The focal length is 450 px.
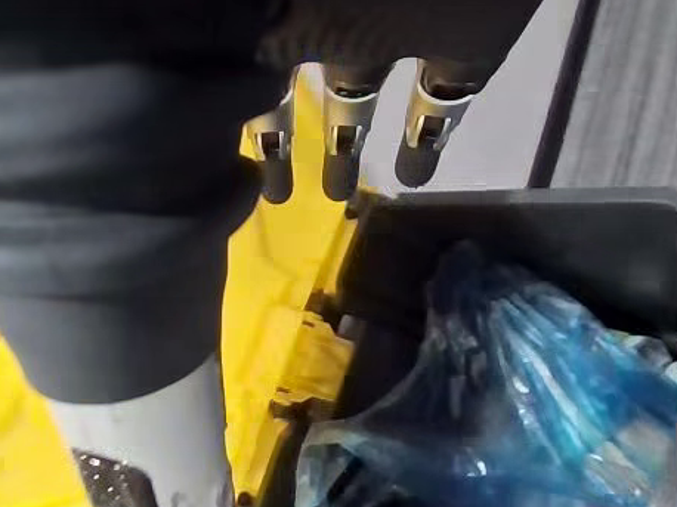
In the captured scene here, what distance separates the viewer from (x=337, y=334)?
413 millimetres

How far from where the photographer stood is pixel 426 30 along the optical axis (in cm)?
7.1

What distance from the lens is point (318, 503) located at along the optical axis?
0.36 metres

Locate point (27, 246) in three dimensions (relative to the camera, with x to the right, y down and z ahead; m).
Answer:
(-0.033, -0.001, 0.043)

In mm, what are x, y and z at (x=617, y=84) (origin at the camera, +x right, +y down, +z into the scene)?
(410, -250, 733)

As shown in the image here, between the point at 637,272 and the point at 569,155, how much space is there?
0.45 m

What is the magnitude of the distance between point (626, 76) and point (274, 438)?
28.54 inches

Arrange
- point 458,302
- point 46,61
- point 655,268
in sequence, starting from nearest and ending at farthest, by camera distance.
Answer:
1. point 46,61
2. point 655,268
3. point 458,302

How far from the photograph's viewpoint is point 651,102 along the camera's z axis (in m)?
0.69

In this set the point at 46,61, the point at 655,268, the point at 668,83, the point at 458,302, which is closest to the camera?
the point at 46,61

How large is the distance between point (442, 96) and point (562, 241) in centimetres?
25.3

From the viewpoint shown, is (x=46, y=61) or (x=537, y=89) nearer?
(x=46, y=61)

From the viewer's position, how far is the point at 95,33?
3.8 centimetres

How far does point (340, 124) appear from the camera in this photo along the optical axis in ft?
0.49

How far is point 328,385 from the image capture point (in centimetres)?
41.0

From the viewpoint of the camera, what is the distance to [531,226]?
0.34 metres

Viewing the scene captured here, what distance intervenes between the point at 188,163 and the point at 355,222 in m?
0.37

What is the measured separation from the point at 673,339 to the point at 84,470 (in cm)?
43.0

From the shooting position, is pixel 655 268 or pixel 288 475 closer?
pixel 655 268

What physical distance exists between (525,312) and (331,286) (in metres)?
0.16

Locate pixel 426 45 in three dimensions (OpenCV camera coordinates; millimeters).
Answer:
(14, -33, 75)

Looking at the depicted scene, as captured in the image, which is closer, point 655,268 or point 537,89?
point 655,268

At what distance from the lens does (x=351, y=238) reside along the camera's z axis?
41.6 cm
